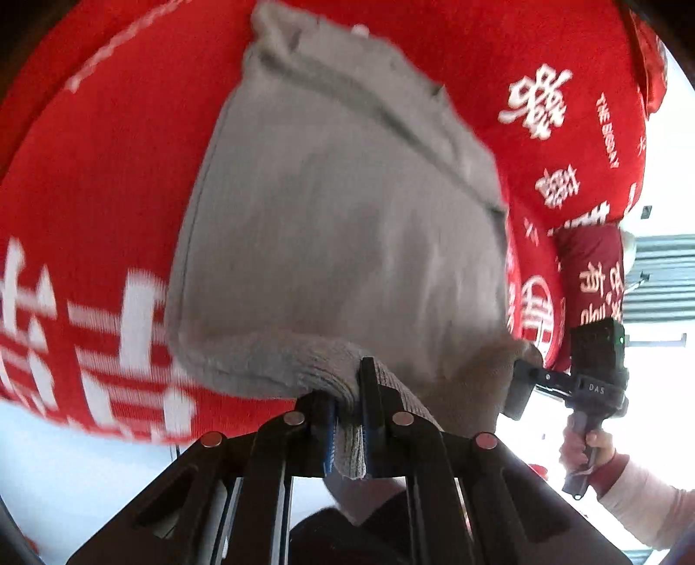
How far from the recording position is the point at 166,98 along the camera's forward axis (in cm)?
10.8

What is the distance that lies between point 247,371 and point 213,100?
0.173 metres

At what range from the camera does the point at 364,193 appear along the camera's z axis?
20.4cm

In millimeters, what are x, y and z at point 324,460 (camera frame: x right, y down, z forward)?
(-7, 48, 68)

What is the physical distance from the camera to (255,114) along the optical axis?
150mm

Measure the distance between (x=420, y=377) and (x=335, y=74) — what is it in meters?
0.285

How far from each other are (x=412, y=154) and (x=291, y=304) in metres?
0.202

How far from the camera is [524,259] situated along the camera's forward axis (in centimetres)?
54.5

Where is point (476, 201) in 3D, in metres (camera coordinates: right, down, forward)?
(0.169, -0.127, 0.316)

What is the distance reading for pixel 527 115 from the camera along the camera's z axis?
348 mm

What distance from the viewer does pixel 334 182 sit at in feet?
0.617

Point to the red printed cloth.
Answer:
(100,183)

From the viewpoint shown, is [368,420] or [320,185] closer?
[368,420]

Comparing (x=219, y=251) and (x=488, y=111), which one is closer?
(x=219, y=251)

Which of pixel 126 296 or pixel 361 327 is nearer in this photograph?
pixel 126 296

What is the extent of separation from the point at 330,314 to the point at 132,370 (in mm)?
131

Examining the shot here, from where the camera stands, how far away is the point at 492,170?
1.174ft

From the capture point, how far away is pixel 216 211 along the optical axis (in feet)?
0.453
